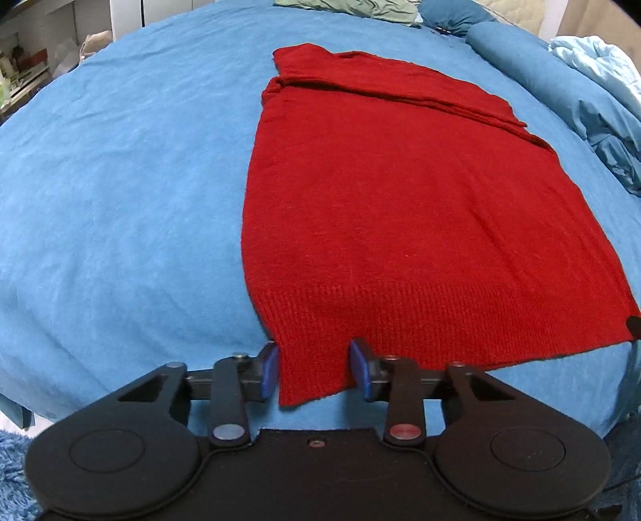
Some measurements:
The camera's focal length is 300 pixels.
Q: Estimate the real-world distance between the blue bed sheet at (x=119, y=180) and the spot at pixel (x=106, y=256). Report lengths in cm.
A: 7.3 cm.
Q: distance the spot at pixel (x=430, y=198) and the spot at pixel (x=224, y=324)
Report lengths in cm.
A: 17.0 cm.
Q: From where the camera sits, does the spot at pixel (x=430, y=198) lie nearer than the spot at pixel (x=224, y=324)?
A: No.
Q: Distance between the spot at pixel (x=364, y=203) and the spot at pixel (x=158, y=134) please
Report lengths in cm.
A: 19.4 cm.
